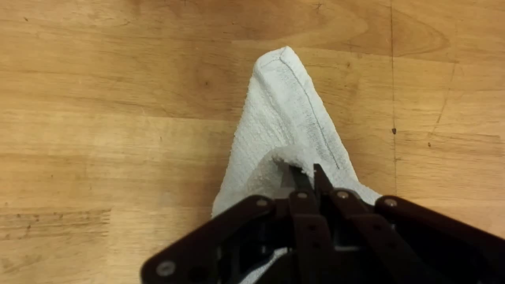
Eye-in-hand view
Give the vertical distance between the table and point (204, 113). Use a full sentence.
Relative to the table, the height of point (204, 113) is 0.0 cm.

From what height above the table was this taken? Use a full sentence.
The lens's height over the table is 25.7 cm.

